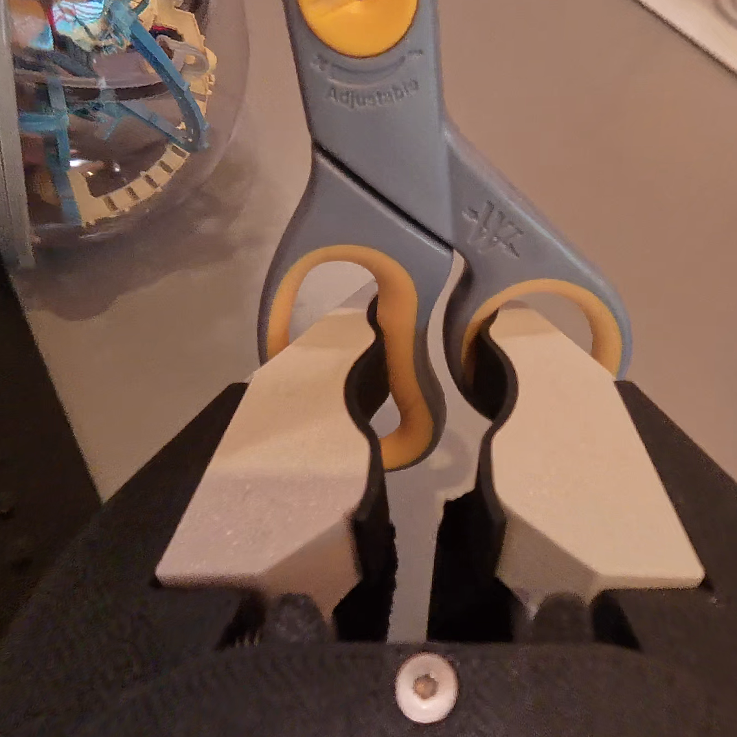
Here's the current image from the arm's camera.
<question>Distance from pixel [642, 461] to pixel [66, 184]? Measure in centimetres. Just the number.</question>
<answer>24.8</answer>
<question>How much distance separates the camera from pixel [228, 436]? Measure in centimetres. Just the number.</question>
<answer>8.7</answer>
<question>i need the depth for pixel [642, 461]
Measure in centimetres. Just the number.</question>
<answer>7.5</answer>
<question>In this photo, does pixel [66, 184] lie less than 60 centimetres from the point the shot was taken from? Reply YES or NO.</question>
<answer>YES</answer>
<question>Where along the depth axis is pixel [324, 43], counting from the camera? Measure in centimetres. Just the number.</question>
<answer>7.2</answer>
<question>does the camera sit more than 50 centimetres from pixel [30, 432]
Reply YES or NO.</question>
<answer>NO</answer>
